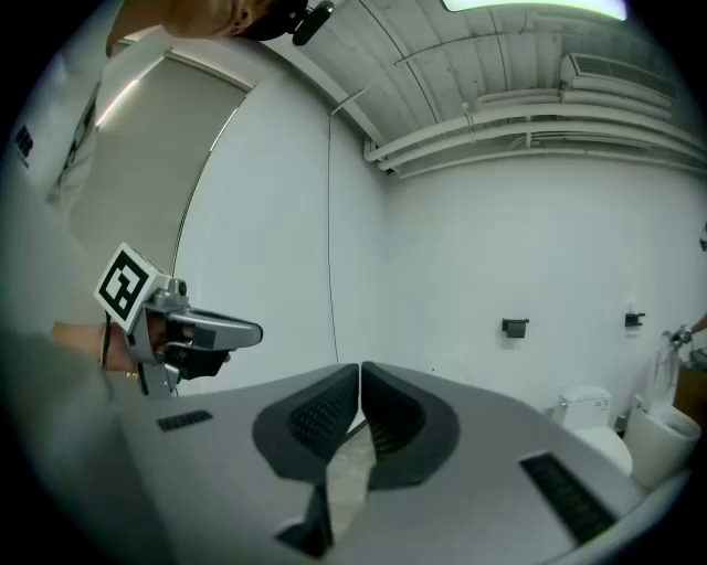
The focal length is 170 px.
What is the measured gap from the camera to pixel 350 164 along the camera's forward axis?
121.9 centimetres

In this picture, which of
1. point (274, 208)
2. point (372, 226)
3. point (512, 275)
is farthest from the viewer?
point (372, 226)

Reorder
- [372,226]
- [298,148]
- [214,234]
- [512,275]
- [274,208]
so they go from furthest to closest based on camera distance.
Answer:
[372,226], [512,275], [298,148], [274,208], [214,234]

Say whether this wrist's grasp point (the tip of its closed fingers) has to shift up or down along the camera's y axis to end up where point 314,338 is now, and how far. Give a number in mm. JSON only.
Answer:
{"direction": "down", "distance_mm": 280}

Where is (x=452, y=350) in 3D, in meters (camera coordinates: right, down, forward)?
(0.738, 0.553, 1.169)

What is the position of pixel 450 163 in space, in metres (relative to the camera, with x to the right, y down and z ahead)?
(0.839, -1.080, 1.244)

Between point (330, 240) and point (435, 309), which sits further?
point (435, 309)

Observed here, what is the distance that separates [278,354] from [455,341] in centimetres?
123.5

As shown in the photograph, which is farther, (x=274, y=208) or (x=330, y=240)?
(x=330, y=240)

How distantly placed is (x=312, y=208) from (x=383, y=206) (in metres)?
0.928

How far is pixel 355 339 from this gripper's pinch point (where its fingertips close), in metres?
1.167

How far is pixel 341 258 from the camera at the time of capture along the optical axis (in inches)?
44.34

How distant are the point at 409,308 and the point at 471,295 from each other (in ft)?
1.719

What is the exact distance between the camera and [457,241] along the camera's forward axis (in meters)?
1.238

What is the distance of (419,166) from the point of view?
4.790 feet

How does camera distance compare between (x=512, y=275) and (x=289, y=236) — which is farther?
(x=512, y=275)

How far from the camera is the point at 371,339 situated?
1375mm

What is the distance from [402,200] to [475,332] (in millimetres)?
1388

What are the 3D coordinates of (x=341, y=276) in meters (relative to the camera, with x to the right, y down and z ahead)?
(-0.116, -0.029, 1.121)

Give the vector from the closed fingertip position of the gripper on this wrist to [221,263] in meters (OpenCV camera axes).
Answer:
(-0.546, -0.124, 0.453)

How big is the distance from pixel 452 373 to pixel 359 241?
1143 mm

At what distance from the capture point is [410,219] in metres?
1.515

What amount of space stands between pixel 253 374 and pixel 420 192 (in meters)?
1.888

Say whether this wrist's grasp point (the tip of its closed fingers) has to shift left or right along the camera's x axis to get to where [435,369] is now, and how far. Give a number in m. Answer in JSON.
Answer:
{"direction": "right", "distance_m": 0.519}

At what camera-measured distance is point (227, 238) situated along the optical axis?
1.889ft

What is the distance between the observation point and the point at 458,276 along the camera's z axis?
1211mm

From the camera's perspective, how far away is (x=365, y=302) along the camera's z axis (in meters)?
1.318
